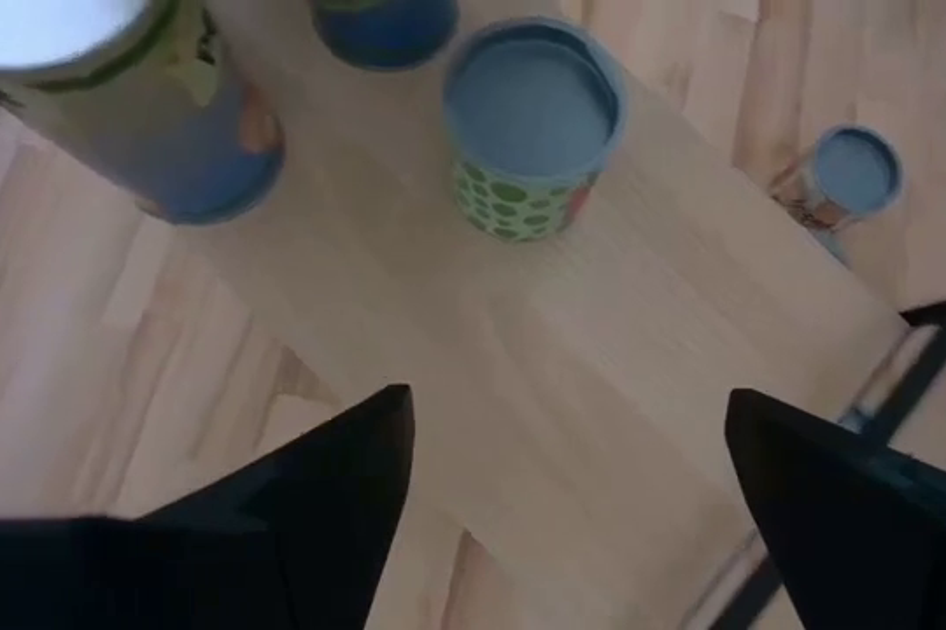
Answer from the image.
In the robot's wrist image, does the tool tip move up or down to aim at the green-dotted can near (533,81)?
A) down
B) up
B) up
How far do I need to slide sideways to line up with the green-dotted can near (533,81)?
Left 1.0 cm
Distance from the jaw tips to the green-dotted can near (533,81) along the approach axis?
A) 6.5 cm
B) 12.0 cm
B) 12.0 cm
